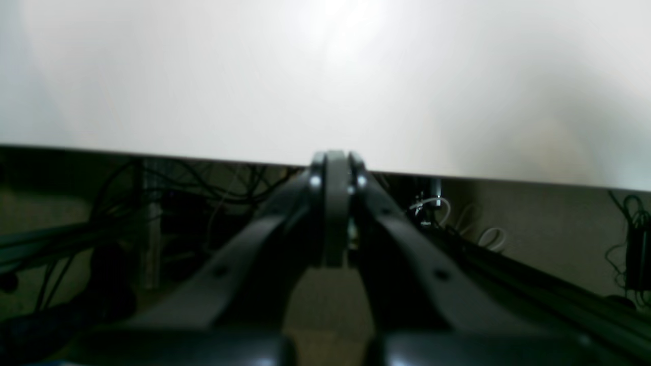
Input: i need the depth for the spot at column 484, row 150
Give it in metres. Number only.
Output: 0.158
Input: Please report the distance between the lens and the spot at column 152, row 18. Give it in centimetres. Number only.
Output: 16.2
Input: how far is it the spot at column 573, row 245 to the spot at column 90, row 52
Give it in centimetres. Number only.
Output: 118.6
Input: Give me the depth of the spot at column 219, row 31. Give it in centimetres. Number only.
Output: 16.1
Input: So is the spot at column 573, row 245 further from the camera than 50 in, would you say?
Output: nope
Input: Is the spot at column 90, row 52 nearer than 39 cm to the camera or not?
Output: yep
